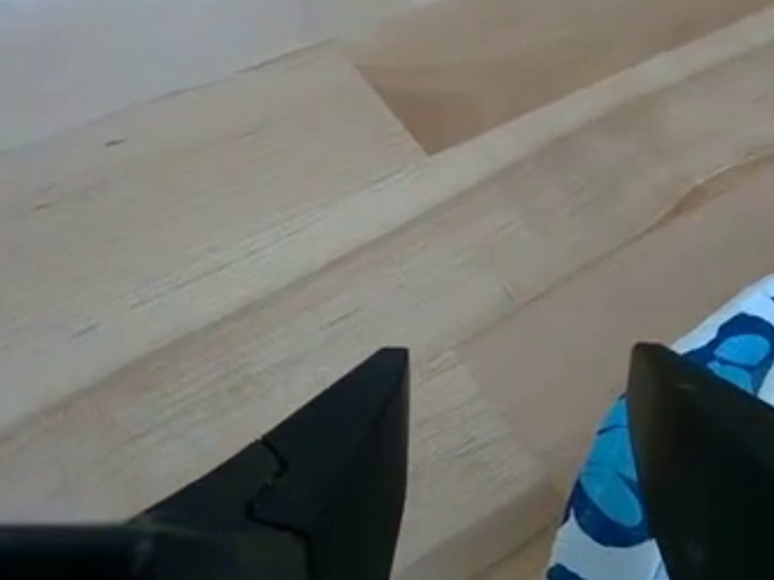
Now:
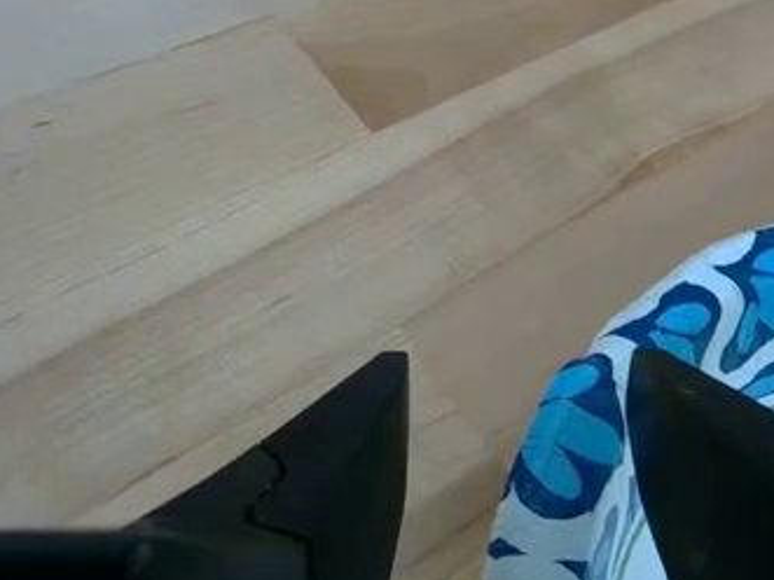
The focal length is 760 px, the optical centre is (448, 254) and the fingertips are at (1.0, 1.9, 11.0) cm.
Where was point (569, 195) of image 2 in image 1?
[622, 221]
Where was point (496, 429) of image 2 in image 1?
[548, 452]
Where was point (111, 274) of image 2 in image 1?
[180, 289]
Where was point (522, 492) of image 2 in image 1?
[581, 518]
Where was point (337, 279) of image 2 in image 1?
[394, 300]
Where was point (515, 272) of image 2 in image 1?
[569, 297]
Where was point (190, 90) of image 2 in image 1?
[254, 111]
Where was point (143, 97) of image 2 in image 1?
[210, 117]
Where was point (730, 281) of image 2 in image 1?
out of view
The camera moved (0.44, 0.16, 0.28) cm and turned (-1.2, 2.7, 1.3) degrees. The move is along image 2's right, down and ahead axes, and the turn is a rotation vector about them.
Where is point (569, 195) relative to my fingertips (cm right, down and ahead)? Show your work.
Match in image 1: (622, 221)
Lens distortion: small
Corrected for the turn = (622, 221) rotated by (1.2, -2.7, -1.3) degrees = (584, 202)
Disparity in x = 584 - 569 = 15 px
Pixels from centre = 584 - 448 = 136 px
Depth = (focal length * move right - pixels from centre * move ahead) / disparity = (760 * 0.44 - 136 * 0.28) / 15 = (334.4 - 38.08) / 15 = 296.32 / 15 = 19.8 cm
Right of the camera = (x - centre x) * depth / focal length = (569 - 448) * 19.8 / 760 = 3.2 cm
Down from the camera = (y - centre y) * depth / focal length = (195 - 254) * 19.8 / 760 = -1.5 cm
From the fingertips = (right, down, depth) - fingertips = (3.2, -1.5, 19.8) - (1.0, 1.9, 11.0) = (2.2, -3.4, 8.8) cm
Is that point where the fingertips would close? no
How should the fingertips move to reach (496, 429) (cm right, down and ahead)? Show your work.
Match in image 1: (548, 452)
Lens distortion: small
Corrected for the turn = (548, 452) rotated by (1.2, -2.7, -1.3) degrees = (516, 432)
Disparity in x = 516 - 496 = 20 px
Pixels from centre = 516 - 448 = 68 px
Depth = (focal length * move right - pixels from centre * move ahead) / disparity = (760 * 0.44 - 68 * 0.28) / 20 = (334.4 - 19.04) / 20 = 315.36 / 20 = 15.8 cm
Right of the camera = (x - centre x) * depth / focal length = (496 - 448) * 15.8 / 760 = 1.0 cm
Down from the camera = (y - centre y) * depth / focal length = (429 - 254) * 15.8 / 760 = 3.6 cm
From the fingertips = (right, down, depth) - fingertips = (1.0, 3.6, 15.8) - (1.0, 1.9, 11.0) = (0.0, 1.7, 4.8) cm
Is that point where the fingertips would close? no
